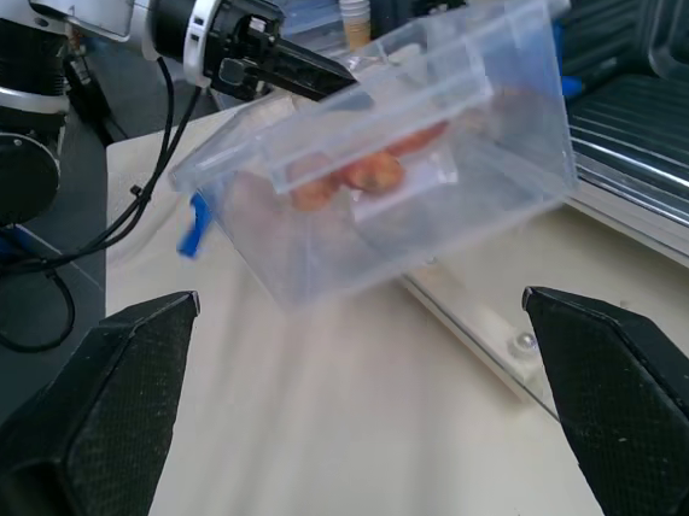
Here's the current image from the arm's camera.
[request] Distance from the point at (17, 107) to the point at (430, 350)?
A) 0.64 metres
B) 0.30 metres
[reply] B
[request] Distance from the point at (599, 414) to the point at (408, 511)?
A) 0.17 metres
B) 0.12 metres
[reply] A
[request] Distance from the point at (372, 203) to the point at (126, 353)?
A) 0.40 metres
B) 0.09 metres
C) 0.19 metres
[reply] C
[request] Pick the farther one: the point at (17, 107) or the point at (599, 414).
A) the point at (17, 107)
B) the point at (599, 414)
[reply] A
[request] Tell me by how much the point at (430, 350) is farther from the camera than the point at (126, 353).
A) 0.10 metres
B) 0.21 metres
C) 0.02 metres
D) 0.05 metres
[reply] B
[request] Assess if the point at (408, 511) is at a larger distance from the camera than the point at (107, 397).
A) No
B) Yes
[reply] B
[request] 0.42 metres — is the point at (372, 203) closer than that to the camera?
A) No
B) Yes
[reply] B
